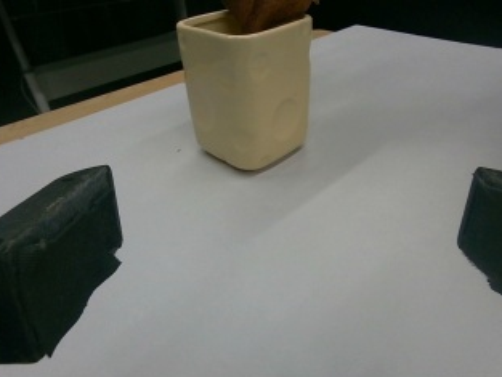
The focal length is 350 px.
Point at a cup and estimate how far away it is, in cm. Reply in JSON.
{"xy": [249, 89], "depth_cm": 24.0}
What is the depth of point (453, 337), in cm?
17.4
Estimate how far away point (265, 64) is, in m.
0.24
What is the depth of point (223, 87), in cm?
24.7
